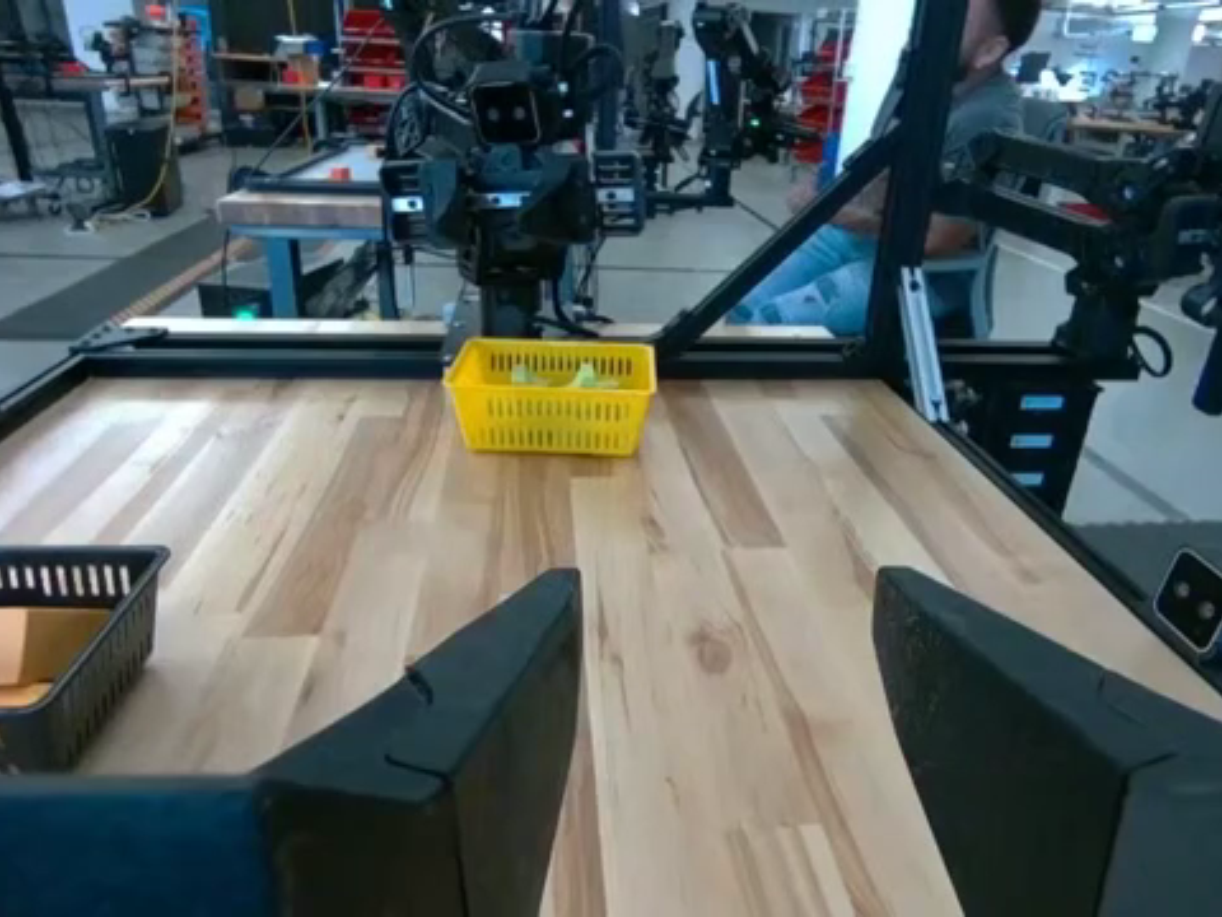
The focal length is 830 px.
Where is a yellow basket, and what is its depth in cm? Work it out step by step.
Location: (520, 419)
Endpoints: (451, 393), (647, 400)
Apparent span = √((647 - 451)² + (400 - 393)²) = 196 px
Actual span ≈ 14.1 cm
Distance from the camera = focal length × actual span / apparent span = 830 × 14.1 / 196 = 59.7 cm
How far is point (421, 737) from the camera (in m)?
0.063
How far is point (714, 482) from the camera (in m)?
0.600
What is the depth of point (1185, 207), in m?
0.688
